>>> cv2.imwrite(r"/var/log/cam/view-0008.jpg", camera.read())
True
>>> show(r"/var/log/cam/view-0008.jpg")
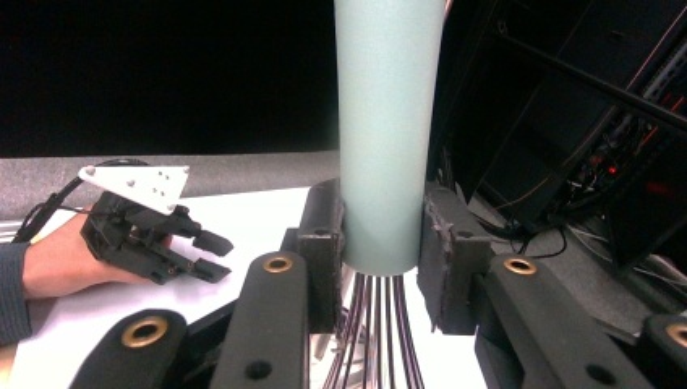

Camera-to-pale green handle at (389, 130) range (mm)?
81

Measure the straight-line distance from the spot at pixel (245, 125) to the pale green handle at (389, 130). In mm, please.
1295

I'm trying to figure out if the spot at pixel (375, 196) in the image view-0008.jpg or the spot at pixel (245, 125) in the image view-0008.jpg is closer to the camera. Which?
spot at pixel (375, 196) in the image view-0008.jpg

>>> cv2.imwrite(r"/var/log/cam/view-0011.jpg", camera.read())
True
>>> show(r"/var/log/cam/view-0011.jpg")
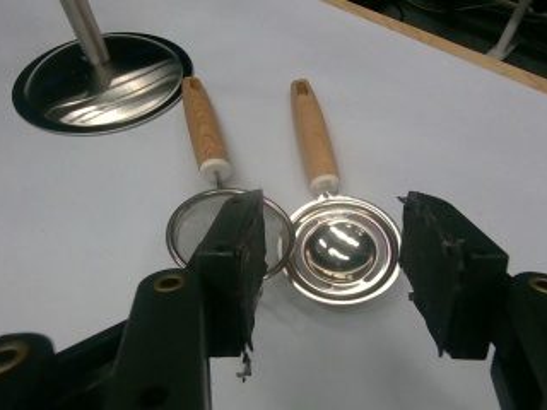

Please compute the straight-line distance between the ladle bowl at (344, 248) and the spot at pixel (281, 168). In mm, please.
85

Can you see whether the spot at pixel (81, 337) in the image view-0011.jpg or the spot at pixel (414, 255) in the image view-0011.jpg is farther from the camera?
spot at pixel (81, 337) in the image view-0011.jpg

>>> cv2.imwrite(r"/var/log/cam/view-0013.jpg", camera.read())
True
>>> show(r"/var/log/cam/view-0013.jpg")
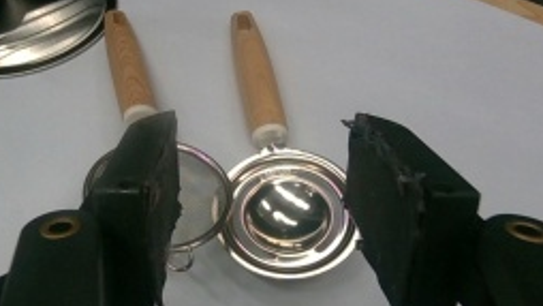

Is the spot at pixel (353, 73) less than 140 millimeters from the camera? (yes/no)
no

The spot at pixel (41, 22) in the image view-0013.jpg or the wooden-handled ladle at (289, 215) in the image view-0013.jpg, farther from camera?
spot at pixel (41, 22) in the image view-0013.jpg

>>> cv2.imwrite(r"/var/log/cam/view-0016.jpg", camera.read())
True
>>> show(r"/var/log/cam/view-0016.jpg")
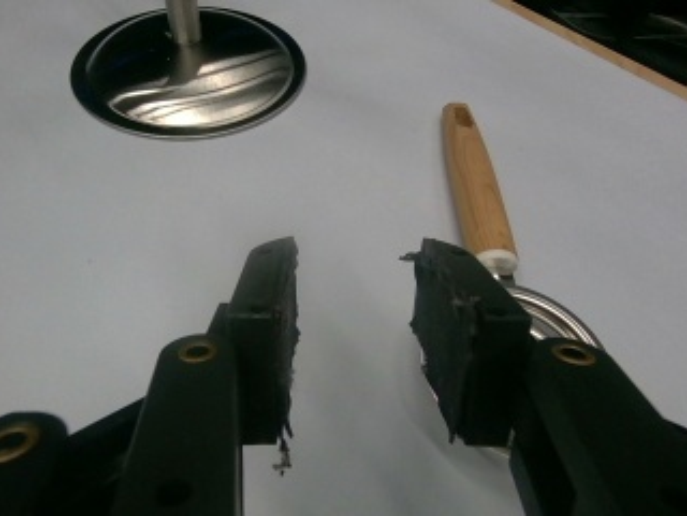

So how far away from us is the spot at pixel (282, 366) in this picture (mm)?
77

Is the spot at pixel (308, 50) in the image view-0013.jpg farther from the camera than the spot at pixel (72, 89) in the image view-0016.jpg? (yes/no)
yes

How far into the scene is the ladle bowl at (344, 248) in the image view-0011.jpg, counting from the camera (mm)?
212

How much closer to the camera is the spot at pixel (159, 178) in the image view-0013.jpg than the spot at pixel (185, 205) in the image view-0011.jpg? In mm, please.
132

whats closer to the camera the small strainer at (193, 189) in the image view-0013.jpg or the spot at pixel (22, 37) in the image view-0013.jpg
small strainer at (193, 189) in the image view-0013.jpg

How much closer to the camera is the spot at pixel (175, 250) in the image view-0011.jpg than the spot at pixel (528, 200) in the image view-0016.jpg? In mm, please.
62

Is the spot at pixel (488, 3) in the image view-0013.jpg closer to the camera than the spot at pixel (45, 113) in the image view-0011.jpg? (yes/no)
no

